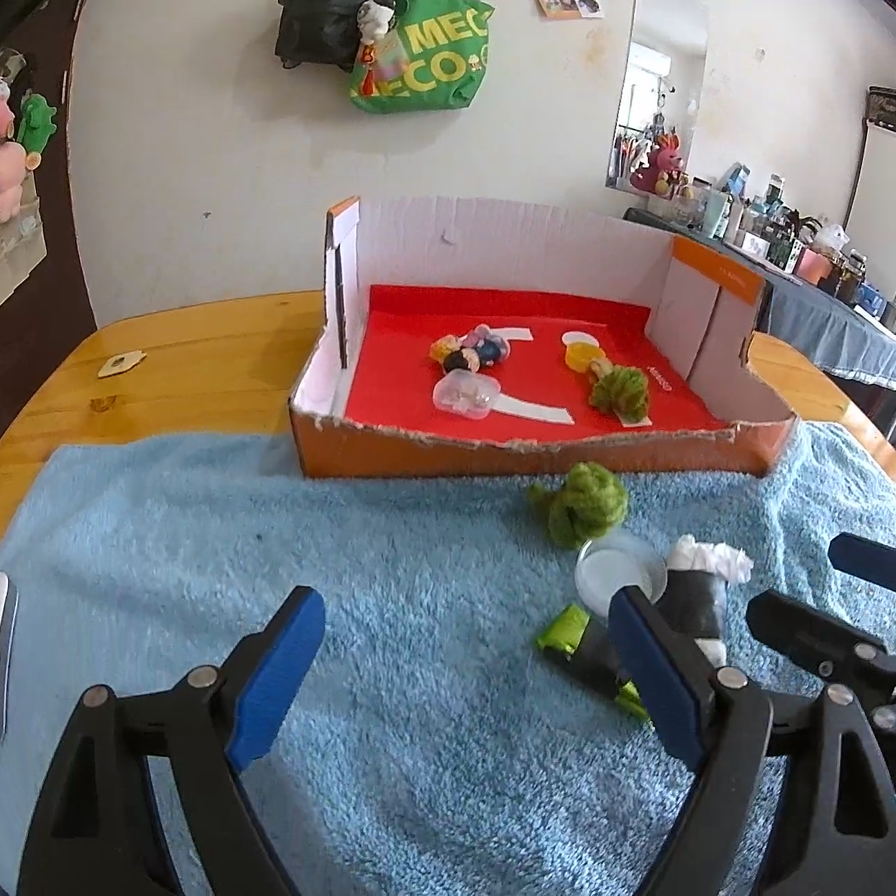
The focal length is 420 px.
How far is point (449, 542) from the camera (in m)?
0.182
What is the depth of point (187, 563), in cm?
15.7
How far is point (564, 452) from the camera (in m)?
0.175
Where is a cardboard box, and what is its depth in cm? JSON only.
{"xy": [700, 300], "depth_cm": 28.0}
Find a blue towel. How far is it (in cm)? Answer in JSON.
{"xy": [432, 760], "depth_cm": 11.6}
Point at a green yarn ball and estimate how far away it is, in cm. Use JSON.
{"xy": [589, 505], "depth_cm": 16.0}
